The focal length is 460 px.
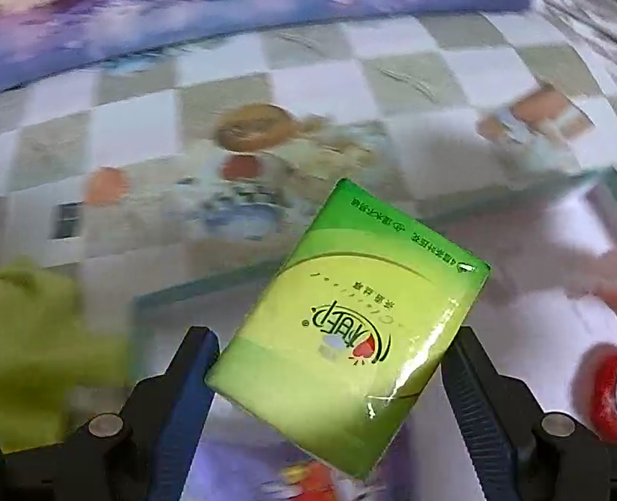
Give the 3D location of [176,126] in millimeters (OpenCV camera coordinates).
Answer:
(-89, -81, 291)

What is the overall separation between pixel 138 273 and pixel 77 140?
11.9 cm

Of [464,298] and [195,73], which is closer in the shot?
[464,298]

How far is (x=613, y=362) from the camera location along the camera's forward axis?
202 mm

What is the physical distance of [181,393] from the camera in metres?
0.092

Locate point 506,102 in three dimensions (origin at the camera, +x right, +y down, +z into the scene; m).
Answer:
(0.142, -0.105, 0.298)

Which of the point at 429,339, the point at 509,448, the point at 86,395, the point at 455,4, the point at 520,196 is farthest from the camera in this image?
the point at 455,4

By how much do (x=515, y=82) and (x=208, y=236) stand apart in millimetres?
248

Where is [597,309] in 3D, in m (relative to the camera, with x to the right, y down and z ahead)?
(0.168, 0.037, 0.230)

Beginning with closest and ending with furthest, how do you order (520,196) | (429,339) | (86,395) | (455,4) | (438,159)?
1. (429,339)
2. (86,395)
3. (520,196)
4. (438,159)
5. (455,4)

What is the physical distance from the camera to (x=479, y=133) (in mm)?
285

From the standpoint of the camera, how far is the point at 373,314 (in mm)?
107

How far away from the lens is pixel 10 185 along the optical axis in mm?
275

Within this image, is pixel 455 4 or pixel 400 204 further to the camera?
pixel 455 4

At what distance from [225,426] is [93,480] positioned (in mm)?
116

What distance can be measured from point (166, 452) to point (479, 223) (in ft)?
0.730

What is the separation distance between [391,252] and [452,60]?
265 mm

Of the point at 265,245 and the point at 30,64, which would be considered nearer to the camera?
the point at 265,245

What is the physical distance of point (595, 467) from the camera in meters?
0.062

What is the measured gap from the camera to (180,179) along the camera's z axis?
0.895ft

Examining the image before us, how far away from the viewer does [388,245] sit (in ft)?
0.366

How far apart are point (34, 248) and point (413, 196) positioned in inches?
9.32

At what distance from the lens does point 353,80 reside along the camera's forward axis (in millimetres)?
306
